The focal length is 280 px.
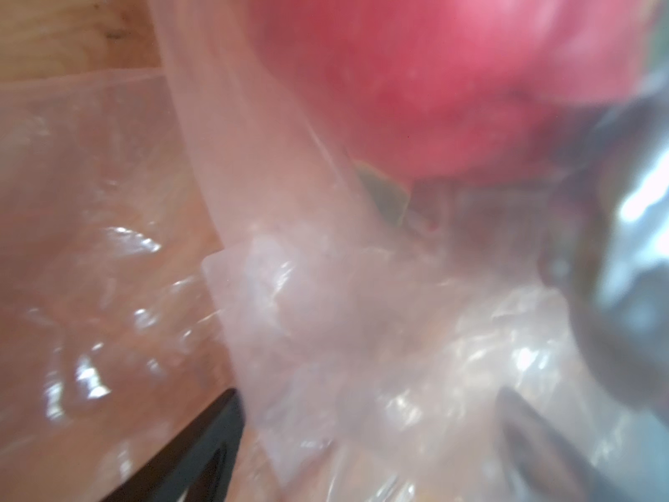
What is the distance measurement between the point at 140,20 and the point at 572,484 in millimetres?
188

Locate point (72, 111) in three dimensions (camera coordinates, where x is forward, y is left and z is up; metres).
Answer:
(0.113, 0.095, 0.048)

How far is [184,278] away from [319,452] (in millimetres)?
86

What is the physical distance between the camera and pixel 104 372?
0.119 m

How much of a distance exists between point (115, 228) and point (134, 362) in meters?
0.049

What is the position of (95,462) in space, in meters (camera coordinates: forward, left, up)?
(0.121, 0.090, -0.076)

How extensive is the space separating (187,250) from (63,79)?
7.1cm

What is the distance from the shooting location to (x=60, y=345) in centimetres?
11.8

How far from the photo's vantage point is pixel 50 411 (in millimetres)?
120

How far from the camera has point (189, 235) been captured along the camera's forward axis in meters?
0.117

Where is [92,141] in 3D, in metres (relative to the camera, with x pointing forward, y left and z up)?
(0.114, 0.089, 0.038)

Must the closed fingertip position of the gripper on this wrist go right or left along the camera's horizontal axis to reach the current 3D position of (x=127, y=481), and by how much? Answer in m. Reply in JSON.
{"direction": "left", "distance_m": 0.055}

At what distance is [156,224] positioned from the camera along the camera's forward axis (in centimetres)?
11.6

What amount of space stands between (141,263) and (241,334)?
45mm

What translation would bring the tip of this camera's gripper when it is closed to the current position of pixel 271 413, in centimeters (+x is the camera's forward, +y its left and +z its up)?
(2.3, 3.6, -1.3)

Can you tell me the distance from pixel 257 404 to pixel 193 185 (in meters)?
0.085

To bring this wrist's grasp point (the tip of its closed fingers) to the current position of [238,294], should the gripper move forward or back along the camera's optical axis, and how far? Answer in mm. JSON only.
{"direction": "forward", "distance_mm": 22}

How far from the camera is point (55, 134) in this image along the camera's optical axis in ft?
0.374

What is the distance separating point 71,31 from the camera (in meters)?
0.112

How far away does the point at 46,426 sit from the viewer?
12.0 centimetres

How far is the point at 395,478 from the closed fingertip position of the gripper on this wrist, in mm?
54

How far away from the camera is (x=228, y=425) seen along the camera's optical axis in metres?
0.092
